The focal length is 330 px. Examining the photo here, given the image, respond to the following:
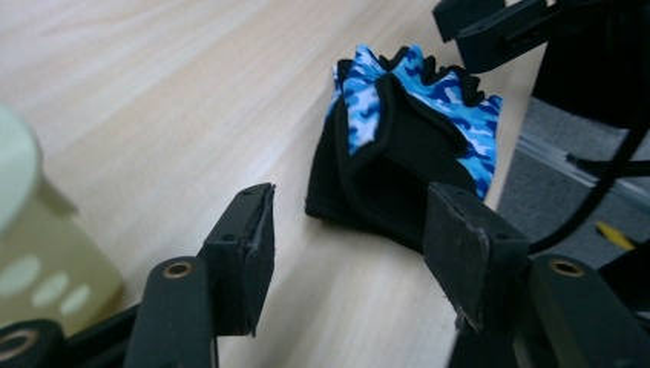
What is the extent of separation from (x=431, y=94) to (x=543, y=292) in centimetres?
14.6

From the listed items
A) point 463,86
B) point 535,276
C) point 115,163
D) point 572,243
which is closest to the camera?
point 535,276

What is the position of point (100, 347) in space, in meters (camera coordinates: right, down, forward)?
(-0.042, 0.030, 0.061)

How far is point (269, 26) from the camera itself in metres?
0.223

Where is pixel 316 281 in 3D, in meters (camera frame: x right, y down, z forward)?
(-0.004, 0.041, 0.141)

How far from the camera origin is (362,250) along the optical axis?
0.152 m

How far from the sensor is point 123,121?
0.164 metres

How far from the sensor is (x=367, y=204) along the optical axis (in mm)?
142

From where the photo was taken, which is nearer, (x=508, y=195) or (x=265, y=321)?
(x=265, y=321)

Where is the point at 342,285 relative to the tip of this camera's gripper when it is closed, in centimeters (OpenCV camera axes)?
(-0.2, 3.6, 2.8)

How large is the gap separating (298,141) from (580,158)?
1.410m

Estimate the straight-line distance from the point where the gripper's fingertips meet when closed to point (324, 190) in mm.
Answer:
38

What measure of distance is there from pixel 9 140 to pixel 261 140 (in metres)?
0.118

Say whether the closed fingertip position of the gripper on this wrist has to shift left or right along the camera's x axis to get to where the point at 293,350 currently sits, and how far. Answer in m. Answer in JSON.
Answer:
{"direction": "left", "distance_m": 0.022}

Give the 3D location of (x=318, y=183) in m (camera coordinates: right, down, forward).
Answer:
(-0.003, 0.000, 0.151)

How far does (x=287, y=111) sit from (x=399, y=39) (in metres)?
0.113

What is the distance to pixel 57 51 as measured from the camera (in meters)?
0.179

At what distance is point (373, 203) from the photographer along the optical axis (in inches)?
5.67

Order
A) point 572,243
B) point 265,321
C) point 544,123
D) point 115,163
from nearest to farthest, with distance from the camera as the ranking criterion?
point 265,321 → point 115,163 → point 572,243 → point 544,123

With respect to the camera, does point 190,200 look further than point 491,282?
Yes

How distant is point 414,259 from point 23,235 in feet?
0.450

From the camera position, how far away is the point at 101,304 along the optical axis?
0.388ft

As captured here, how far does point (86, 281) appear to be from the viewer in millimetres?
102

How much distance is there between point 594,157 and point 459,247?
1535 millimetres

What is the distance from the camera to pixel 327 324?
13.3 cm

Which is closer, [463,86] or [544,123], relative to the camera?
[463,86]

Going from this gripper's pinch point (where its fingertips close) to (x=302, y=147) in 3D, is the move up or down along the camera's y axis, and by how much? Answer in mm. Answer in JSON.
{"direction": "up", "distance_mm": 27}
